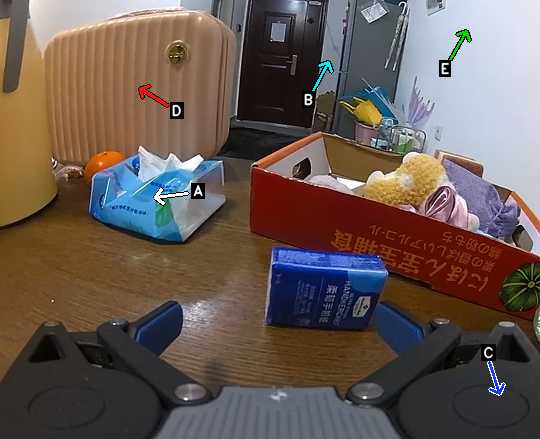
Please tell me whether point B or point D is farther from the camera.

Looks like point B.

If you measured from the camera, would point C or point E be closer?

Point C, by the look of it.

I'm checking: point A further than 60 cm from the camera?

no

